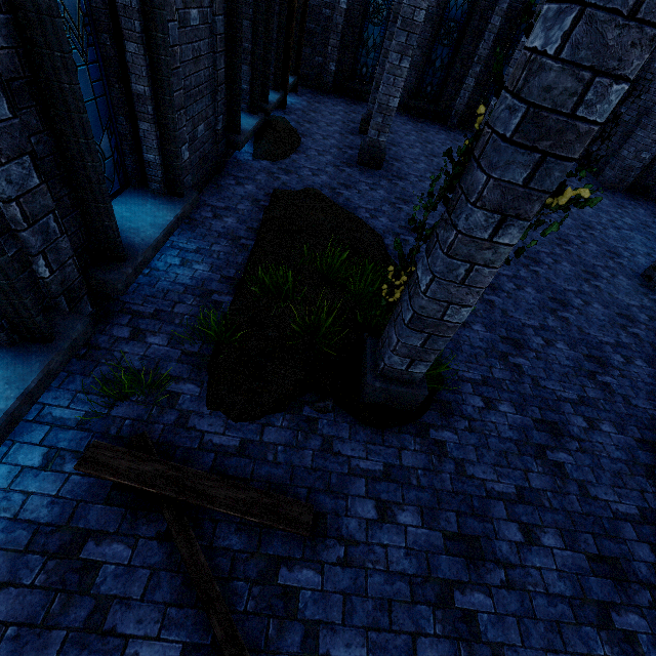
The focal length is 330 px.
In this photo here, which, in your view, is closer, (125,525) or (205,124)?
(125,525)

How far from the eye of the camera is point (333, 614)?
2.54 m

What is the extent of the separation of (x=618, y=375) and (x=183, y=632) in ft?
21.6

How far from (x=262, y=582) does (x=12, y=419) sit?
2.32 meters

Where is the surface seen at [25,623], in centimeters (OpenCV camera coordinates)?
(-201, 196, 217)

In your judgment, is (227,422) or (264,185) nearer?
(227,422)

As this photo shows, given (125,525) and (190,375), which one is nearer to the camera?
(125,525)

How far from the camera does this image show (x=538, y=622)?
9.12 ft

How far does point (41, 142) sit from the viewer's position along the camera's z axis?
272 cm

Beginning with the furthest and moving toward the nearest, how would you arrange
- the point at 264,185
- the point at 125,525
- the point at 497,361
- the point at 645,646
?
the point at 264,185 → the point at 497,361 → the point at 645,646 → the point at 125,525

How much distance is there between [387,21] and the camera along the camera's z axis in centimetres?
1332

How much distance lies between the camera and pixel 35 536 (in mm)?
2480

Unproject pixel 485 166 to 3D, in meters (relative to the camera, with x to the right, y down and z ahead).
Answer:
(1.01, -1.03, 2.10)

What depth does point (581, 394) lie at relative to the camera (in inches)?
190

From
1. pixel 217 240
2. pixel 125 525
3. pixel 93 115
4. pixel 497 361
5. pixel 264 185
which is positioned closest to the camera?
pixel 125 525

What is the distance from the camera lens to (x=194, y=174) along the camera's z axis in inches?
235

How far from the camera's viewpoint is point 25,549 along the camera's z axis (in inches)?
95.2

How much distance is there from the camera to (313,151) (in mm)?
9367

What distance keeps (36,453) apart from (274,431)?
2.06 m

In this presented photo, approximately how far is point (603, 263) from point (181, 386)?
9.97 meters

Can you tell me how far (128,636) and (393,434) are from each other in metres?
2.72

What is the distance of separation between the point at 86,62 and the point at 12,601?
193 inches

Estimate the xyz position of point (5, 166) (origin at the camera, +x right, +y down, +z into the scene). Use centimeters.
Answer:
(-235, -118, 239)
